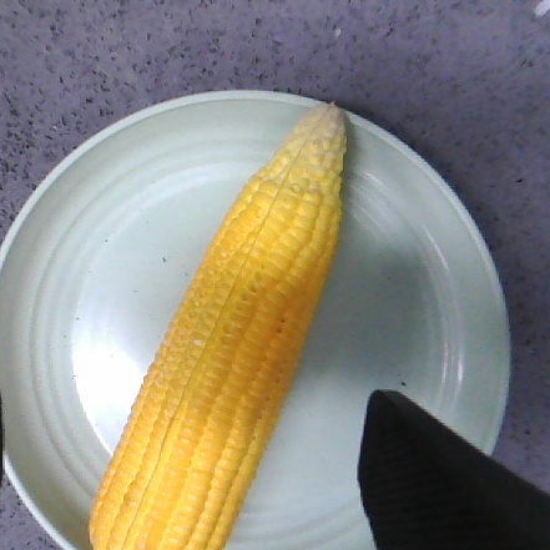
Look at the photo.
The distance separating the white plate at (x=101, y=252) from the fingertips is 14.3cm.
Measured left/right from the fingertips, the corn at (x=217, y=381) sits 1.2cm right.
